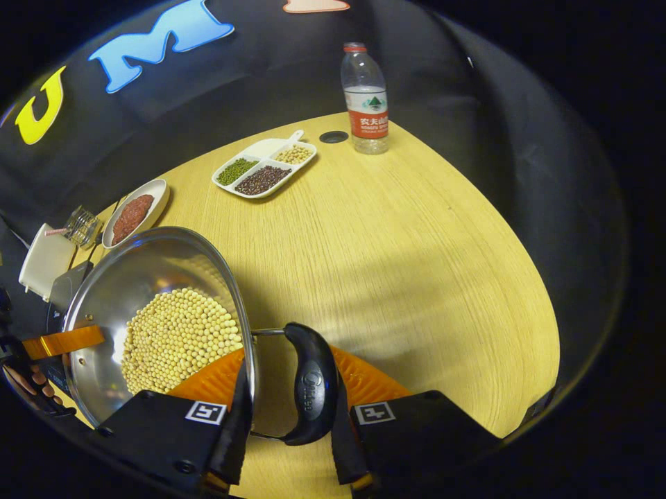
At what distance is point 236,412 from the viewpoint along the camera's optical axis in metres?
0.057

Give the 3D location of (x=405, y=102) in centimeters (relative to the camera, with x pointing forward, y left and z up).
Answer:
(45.2, -22.2, 44.4)

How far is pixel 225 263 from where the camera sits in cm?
12.3

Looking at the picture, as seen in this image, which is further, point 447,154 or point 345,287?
point 447,154

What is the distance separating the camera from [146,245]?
161mm

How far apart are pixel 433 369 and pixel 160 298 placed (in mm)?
281

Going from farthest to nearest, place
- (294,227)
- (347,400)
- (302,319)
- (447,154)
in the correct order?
(447,154) > (294,227) > (302,319) > (347,400)

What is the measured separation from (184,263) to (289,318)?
11.5cm

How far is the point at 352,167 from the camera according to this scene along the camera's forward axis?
1.017 ft

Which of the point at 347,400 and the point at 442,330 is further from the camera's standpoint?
the point at 442,330

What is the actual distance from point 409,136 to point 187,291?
17.38 inches

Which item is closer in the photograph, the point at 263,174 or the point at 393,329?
the point at 393,329

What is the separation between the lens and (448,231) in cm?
22.4

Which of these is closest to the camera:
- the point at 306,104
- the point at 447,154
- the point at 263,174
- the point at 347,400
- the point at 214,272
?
the point at 347,400

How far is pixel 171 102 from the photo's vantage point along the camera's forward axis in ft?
1.018

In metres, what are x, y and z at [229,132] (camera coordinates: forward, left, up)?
(0.445, 0.242, 0.342)

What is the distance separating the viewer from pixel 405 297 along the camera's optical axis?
19.1 centimetres

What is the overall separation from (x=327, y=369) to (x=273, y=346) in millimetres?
97

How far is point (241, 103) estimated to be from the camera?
0.391m

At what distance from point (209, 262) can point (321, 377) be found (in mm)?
125

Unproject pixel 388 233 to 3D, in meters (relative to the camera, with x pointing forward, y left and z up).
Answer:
(0.233, -0.060, 0.019)

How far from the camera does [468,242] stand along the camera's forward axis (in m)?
0.213

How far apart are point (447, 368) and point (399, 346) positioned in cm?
5.3
